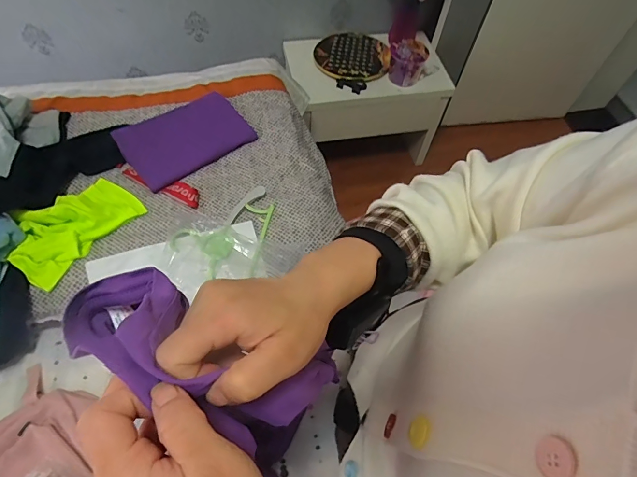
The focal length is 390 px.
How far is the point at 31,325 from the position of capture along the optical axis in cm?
71.3

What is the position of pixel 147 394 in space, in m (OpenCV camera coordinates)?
(-0.083, 0.075, 0.186)

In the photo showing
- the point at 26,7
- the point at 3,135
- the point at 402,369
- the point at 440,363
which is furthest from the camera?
the point at 26,7

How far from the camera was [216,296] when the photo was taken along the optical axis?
20.5 centimetres

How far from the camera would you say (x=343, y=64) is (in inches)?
55.68

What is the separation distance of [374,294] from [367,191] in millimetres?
1612

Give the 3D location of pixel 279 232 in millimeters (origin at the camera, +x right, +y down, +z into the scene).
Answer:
(-78, -12, 768)

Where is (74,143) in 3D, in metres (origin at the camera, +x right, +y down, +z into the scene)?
(-0.561, -0.218, 0.886)

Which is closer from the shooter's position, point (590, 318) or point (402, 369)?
point (590, 318)

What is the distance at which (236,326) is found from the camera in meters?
0.20

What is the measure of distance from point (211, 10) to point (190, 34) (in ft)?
0.40

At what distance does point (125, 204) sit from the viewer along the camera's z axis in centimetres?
79.7

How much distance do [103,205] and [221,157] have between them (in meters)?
0.27

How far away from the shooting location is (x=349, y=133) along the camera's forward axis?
4.978ft

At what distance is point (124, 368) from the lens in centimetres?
19.0

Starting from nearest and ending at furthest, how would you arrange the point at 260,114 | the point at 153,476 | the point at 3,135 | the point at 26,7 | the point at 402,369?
the point at 153,476 → the point at 402,369 → the point at 3,135 → the point at 260,114 → the point at 26,7

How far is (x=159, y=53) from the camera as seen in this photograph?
1453mm

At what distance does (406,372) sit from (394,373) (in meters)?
0.04

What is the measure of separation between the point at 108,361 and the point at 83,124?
3.062 feet

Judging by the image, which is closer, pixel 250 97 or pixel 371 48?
pixel 250 97

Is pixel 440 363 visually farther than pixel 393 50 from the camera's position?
No

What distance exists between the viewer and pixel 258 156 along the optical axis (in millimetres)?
891

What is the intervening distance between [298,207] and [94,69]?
120.7cm
